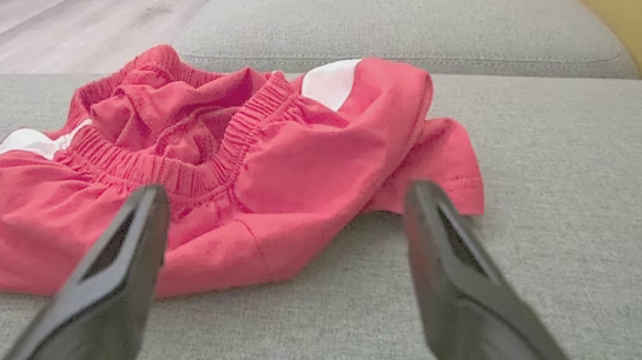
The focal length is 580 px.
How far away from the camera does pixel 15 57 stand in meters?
1.706

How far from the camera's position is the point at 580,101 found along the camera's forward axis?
0.432 m

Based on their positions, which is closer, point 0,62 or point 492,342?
point 492,342

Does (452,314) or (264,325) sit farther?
(264,325)

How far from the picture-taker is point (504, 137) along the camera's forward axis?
14.46 inches

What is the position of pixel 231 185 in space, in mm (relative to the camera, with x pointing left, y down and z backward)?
(43, 2, -274)

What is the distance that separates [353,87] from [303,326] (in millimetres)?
139

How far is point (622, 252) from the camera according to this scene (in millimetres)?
274

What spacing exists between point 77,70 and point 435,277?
1689 mm

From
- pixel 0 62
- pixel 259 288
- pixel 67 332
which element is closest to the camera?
pixel 67 332

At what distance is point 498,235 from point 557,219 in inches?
1.40

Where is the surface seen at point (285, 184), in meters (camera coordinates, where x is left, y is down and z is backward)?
(0.016, 0.002, -0.256)

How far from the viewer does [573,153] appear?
0.352 metres

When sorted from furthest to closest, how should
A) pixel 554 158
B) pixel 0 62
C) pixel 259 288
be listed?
pixel 0 62
pixel 554 158
pixel 259 288

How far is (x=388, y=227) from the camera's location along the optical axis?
0.927 ft

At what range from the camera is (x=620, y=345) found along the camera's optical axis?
0.230m

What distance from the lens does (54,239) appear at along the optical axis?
226mm

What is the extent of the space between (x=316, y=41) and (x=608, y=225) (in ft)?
1.439

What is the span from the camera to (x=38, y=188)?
0.248 m

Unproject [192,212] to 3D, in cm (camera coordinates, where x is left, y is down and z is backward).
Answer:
(5.7, 1.4, -25.5)

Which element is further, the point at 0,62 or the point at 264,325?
the point at 0,62

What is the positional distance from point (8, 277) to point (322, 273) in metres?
0.134

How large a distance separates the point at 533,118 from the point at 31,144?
12.20 inches
